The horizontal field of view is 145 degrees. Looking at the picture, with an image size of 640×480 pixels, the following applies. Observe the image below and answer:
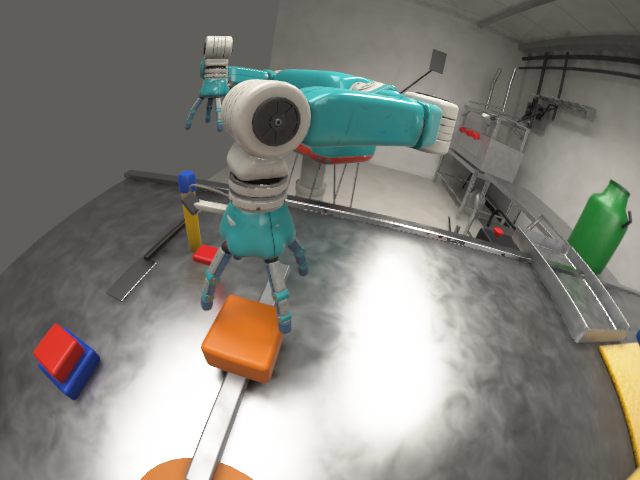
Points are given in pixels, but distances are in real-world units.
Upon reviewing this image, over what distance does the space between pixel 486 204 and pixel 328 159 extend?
4371 millimetres

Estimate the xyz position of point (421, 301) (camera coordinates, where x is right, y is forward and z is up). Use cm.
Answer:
(20.6, 47.7, -12.5)

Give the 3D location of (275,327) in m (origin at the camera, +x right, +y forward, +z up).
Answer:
(-0.057, 0.306, -0.111)

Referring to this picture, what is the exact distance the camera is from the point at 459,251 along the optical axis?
0.66m

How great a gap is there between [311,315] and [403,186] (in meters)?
3.68

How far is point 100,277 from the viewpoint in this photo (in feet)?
1.24

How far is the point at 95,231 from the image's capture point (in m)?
0.48

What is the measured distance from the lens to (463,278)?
558 millimetres

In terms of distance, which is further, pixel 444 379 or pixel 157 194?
pixel 157 194

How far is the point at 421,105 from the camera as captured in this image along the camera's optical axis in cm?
27.2

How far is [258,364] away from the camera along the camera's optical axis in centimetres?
26.0

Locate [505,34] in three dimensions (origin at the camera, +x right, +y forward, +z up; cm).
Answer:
(319.0, 247.0, 353.3)

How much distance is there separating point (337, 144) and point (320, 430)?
336mm

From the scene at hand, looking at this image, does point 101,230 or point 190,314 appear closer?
point 190,314

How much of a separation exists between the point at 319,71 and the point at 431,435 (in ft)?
2.93

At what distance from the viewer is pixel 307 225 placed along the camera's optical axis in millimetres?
647

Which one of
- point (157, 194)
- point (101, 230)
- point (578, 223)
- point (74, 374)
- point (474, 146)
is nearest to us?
point (74, 374)

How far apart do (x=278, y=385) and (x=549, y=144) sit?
169.91 inches

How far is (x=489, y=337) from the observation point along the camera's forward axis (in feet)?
1.34

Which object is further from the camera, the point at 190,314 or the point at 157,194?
the point at 157,194

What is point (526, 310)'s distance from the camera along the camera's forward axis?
0.48 m

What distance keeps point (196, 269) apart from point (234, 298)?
0.18 m

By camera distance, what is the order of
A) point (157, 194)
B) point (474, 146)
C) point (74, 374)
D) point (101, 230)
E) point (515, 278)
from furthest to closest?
point (474, 146) > point (157, 194) > point (515, 278) > point (101, 230) > point (74, 374)
